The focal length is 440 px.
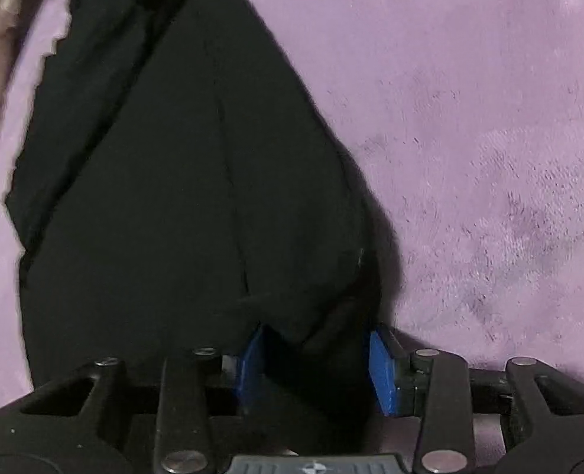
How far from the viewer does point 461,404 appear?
72 millimetres

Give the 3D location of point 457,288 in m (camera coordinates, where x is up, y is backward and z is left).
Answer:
(-0.015, -0.123, -0.048)

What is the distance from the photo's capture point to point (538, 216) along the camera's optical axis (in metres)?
0.107

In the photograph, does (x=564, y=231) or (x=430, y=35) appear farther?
(x=430, y=35)

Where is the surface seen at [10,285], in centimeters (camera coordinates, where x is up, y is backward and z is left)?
(-6.9, -52.2, 39.2)

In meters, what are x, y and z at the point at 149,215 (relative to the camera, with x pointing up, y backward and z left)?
(0.013, -0.253, 0.084)

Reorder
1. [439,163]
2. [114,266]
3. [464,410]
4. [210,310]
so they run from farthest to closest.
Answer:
[114,266] > [210,310] > [439,163] > [464,410]

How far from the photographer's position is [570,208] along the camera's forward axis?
101mm

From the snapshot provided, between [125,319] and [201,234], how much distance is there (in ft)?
0.276

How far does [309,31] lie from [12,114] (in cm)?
68.9

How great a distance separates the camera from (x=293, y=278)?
0.150m

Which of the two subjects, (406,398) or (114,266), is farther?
(114,266)

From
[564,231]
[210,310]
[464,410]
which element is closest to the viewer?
[464,410]

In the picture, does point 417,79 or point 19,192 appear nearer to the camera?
point 417,79

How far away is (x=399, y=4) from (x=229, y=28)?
0.102m

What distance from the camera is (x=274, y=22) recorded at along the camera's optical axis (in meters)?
0.192

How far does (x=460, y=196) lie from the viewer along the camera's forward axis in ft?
0.396

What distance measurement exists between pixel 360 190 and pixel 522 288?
0.198 feet

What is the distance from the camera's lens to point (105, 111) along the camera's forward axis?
0.302 m

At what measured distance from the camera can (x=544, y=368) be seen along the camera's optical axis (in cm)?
8.1

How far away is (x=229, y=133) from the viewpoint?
20.6 centimetres

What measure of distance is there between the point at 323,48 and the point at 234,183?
7.2 cm

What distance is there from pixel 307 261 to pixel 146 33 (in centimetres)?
21.8
